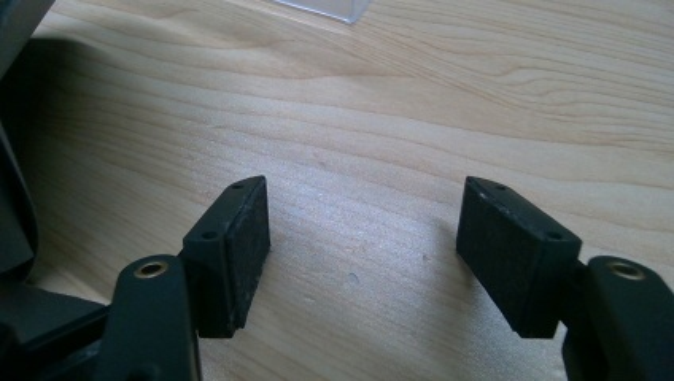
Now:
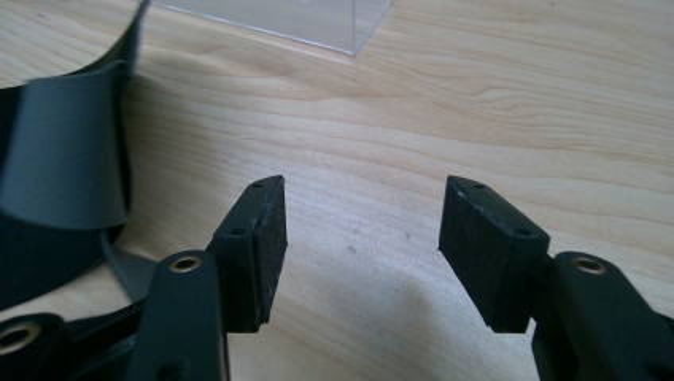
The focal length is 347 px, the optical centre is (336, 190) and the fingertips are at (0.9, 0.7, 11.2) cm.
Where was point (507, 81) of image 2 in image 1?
[539, 60]
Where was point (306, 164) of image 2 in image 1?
[293, 161]
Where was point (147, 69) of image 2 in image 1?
[91, 35]
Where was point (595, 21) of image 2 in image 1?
out of view
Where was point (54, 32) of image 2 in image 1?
out of view
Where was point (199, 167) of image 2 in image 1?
[156, 164]
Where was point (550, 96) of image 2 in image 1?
[591, 79]
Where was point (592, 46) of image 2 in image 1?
[635, 20]
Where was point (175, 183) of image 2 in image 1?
[124, 185]
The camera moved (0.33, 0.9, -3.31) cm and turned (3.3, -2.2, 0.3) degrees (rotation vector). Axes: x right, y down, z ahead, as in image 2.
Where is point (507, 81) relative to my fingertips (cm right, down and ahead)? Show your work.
Match in image 1: (539, 60)
Lens distortion: small
With the camera's turn undone = (539, 60) rotated by (-3.3, 2.2, -0.3) degrees = (552, 79)
Parallax in x = 552 − 507 = 45 px
Pixels from centre = 552 − 336 = 216 px
Depth = (focal length × move right − pixels from centre × move ahead) / parallax = (347 × 0.33 − 216 × (-3.31)) / 45 = (114.51 − (-714.96)) / 45 = 829.47 / 45 = 18.4 cm
Right of the camera = (x − centre x) × depth / focal length = (507 − 336) × 18.4 / 347 = 9.1 cm
Down from the camera = (y − centre y) × depth / focal length = (81 − 190) × 18.4 / 347 = -5.8 cm
From the fingertips = (right, down, depth) − fingertips = (9.1, -5.8, 18.4) − (0.9, 0.7, 11.2) = (8.2, -6.5, 7.2) cm
If I closed now, would that point be between the fingertips? no
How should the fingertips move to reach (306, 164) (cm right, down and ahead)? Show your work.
Match in image 1: (293, 161)
Lens distortion: small
With the camera's turn undone = (293, 161) rotated by (-3.3, 2.2, -0.3) degrees = (306, 181)
Parallax in y = 181 − 164 = 17 px
Pixels from centre = 181 − 190 = -9 px
Depth = (focal length × move down − pixels from centre × move ahead) / parallax = (347 × 0.9 − (-9) × (-3.31)) / 17 = (312.3 − 29.79) / 17 = 282.51 / 17 = 16.6 cm
Right of the camera = (x − centre x) × depth / focal length = (306 − 336) × 16.6 / 347 = -1.4 cm
Down from the camera = (y − centre y) × depth / focal length = (164 − 190) × 16.6 / 347 = -1.2 cm
From the fingertips = (right, down, depth) − fingertips = (-1.4, -1.2, 16.6) − (0.9, 0.7, 11.2) = (-2.3, -1.9, 5.4) cm
If I closed now, would that point be between the fingertips? no
